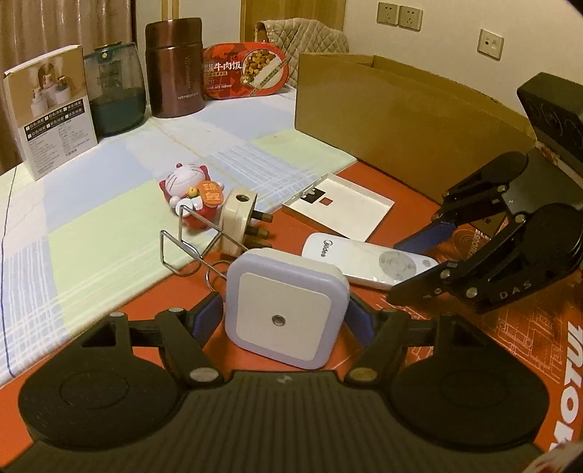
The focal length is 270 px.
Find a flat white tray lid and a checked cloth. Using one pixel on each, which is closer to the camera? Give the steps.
Flat white tray lid: pixel (339, 206), depth ~ 27.6 cm
Checked cloth: pixel (90, 218), depth ~ 23.6 cm
Compare the depths: 23.6 < 27.6
Closer: checked cloth
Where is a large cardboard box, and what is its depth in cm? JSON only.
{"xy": [400, 120], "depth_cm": 27.7}
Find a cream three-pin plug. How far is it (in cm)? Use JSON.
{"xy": [238, 222], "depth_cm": 18.7}
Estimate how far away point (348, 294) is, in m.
0.126
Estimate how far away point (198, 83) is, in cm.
44.4
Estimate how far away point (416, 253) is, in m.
0.210
